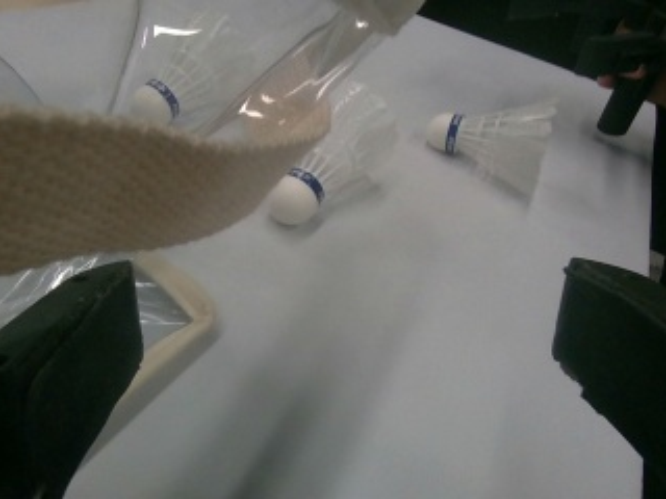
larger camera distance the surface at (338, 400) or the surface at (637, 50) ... The surface at (637, 50)
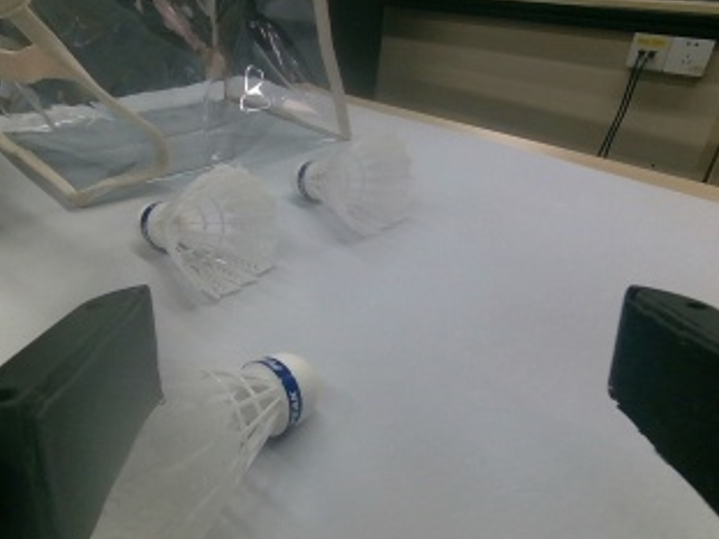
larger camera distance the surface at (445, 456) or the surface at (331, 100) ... The surface at (331, 100)
